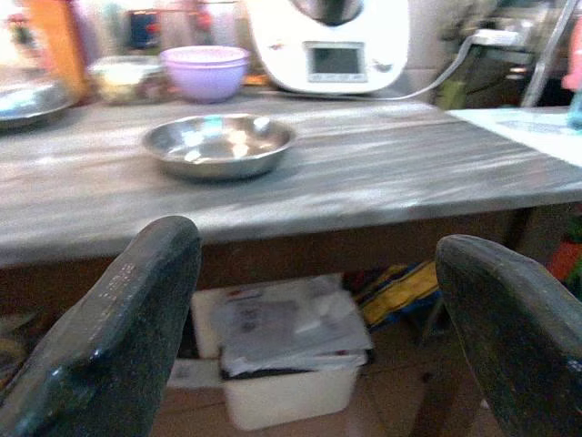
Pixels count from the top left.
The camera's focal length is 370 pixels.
far object the spot at pixel (496,345) vs the spot at pixel (213,135):
The spot at pixel (213,135)
measured depth of the spot at pixel (86,297):
2.5 inches
sensor-to-spot at pixel (286,350) distance:
29.2 inches
the spot at pixel (37,199) depth value:
12.4 inches
straight-line distance the spot at pixel (290,87) to the spot at pixel (496,345):
25.1 inches
larger camera distance the spot at pixel (290,87) or the spot at pixel (200,37):
The spot at pixel (200,37)
